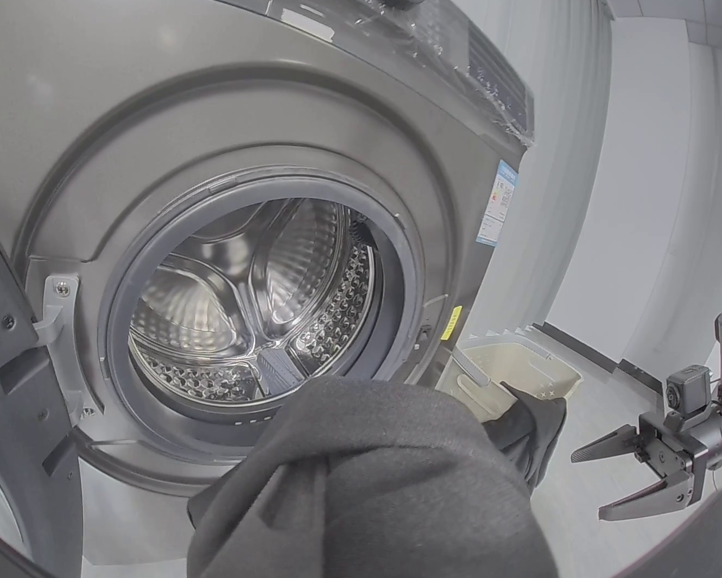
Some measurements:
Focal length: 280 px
What's the depth to point <232, 188>, in cm? Answer in JSON.
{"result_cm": 16.7}
Who's closer to the camera, point <577, 289> or point <138, 481>? Answer in JSON.
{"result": "point <138, 481>"}
From this vantage point, how far off is point <406, 148>, in cm? Answer in JSON.
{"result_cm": 23.7}
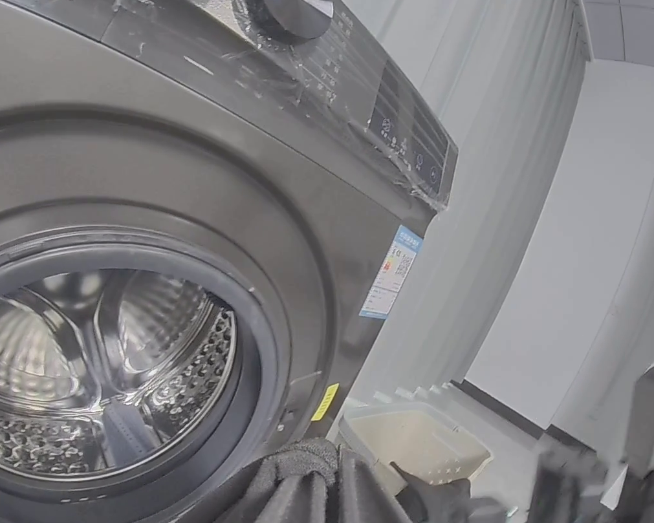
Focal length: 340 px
What's the depth to point <127, 140>, in cm? Answer in JSON.
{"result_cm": 16.4}
Who's closer to the camera, point <442, 472> or point <46, 412>? Answer in JSON.
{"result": "point <46, 412>"}
From this vantage point, how far off is point <254, 397>, in cm? Answer in JSON.
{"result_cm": 32.8}
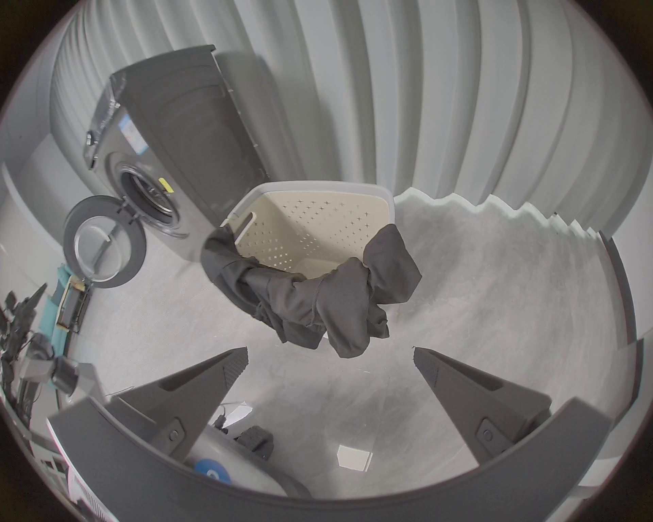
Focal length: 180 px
What's the depth to point <423, 328>, in cm? Answer in JSON.
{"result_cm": 48.3}
Who's closer to the camera, point <322, 370> or point <219, 240>? Answer in JSON.
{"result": "point <219, 240>"}
From this vantage point, how far off is point <258, 193>, in cm? Answer in JSON.
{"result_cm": 45.8}
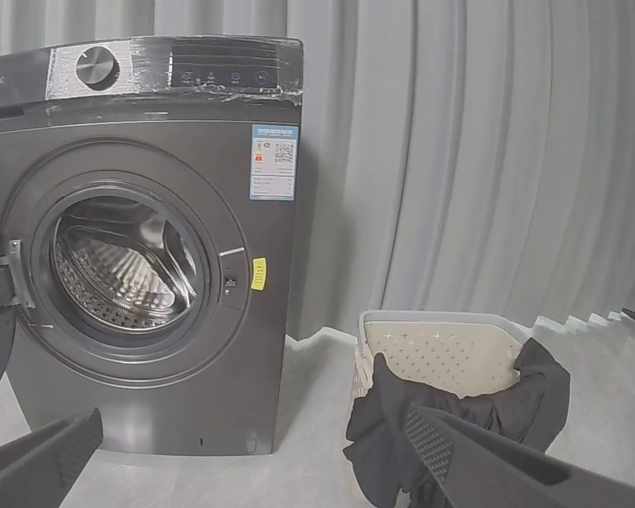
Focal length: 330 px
What's the depth to point <342, 338>, in cm? Answer in JSON.
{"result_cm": 122.8}
Who's closer to the camera, point <137, 62> or point <10, 15>? Answer in JSON.
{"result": "point <137, 62>"}
From this vantage point, how far off is point <386, 77>, in cm? Answer in JSON.
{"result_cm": 92.9}
